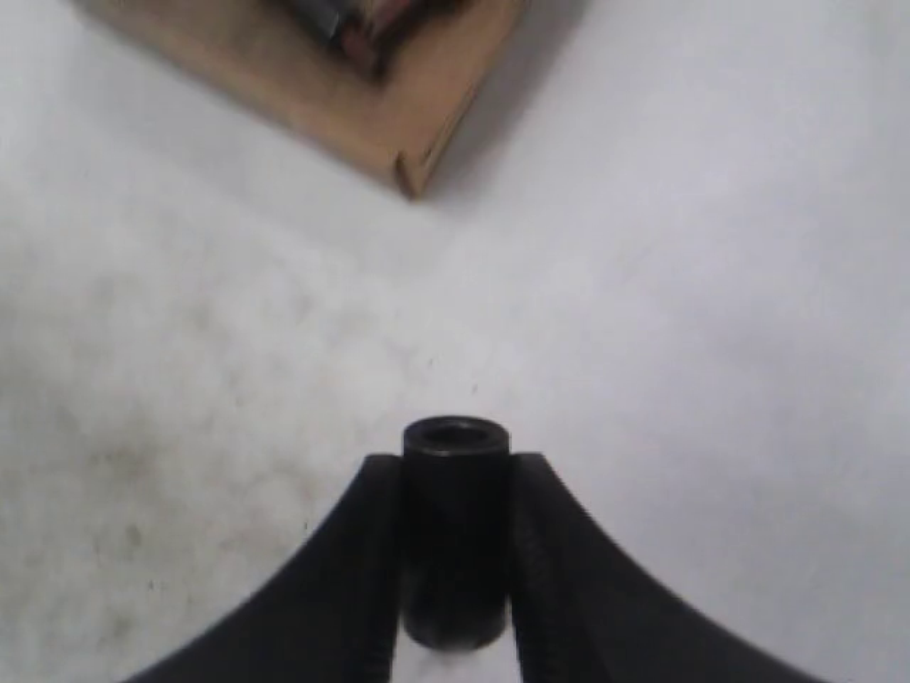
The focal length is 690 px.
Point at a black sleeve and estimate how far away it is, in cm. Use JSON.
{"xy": [455, 557], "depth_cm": 10.6}
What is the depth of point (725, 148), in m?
0.254
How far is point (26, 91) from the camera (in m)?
0.270
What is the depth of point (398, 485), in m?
0.103
